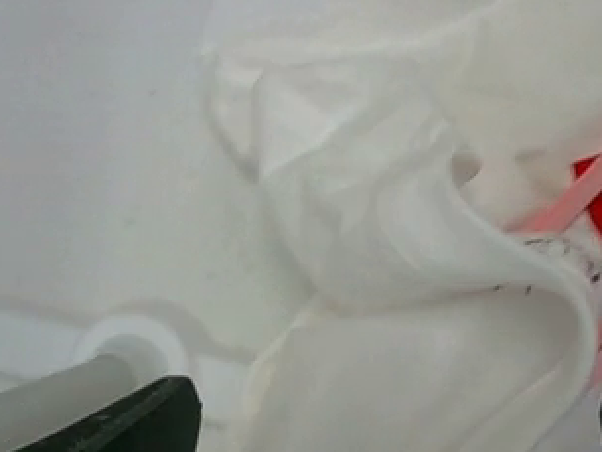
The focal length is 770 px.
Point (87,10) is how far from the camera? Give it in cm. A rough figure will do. The camera sees point (87,10) at a depth of 38 cm.
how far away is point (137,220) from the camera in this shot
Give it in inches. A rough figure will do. The camera is separated from point (137,220) by 15 in.
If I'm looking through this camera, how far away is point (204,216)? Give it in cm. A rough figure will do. Looking through the camera, point (204,216) is about 37 cm away.
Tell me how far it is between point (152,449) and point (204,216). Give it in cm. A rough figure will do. The distance of point (152,449) from point (204,216) is about 24 cm.
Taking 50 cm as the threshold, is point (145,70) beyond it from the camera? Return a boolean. false
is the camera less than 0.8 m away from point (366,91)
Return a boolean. true
